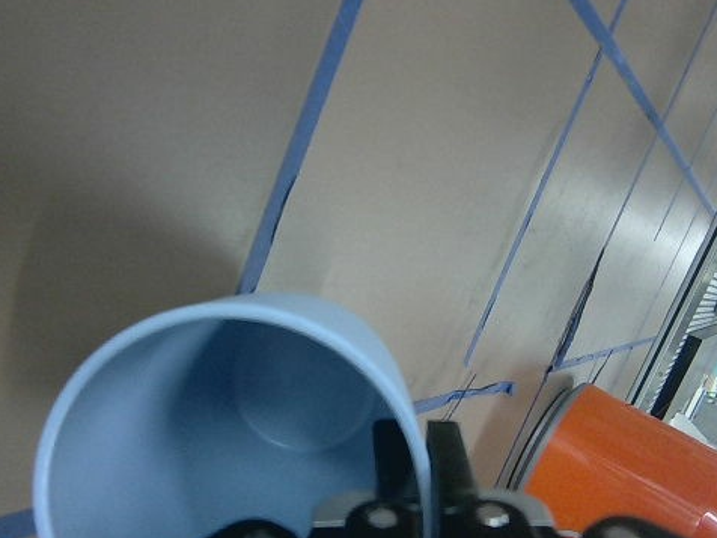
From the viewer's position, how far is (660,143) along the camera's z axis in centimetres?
65.2

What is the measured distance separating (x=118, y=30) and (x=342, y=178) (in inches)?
4.39

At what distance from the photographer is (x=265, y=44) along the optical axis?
20.5 centimetres

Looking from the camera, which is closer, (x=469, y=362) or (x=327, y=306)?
(x=327, y=306)

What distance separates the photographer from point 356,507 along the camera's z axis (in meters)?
0.112

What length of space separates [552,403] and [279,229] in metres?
0.571

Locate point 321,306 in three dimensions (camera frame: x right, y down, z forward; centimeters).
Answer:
(-1.0, 1.0, 19.2)

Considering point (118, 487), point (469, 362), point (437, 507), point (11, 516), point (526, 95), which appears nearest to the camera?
point (437, 507)

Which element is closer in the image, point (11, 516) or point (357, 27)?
point (11, 516)

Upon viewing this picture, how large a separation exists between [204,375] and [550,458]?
21.91 inches

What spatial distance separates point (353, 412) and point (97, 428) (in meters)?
0.099

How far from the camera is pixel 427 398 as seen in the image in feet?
1.416

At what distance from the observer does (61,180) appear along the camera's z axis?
0.559 ft

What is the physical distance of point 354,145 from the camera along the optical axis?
261 millimetres

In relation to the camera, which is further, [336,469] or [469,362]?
[469,362]

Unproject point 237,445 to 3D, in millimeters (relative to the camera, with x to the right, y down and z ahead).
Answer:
(-39, 57, 225)

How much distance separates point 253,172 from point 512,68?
17.1 cm

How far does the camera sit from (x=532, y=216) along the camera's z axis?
0.448 m

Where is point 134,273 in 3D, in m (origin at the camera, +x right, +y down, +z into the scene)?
(-0.063, 0.001, 0.201)

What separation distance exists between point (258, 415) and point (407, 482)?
0.120 m

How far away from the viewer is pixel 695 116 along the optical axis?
720 mm

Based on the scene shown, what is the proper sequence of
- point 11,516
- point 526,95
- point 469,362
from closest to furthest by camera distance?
1. point 11,516
2. point 526,95
3. point 469,362

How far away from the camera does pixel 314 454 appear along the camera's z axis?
231mm
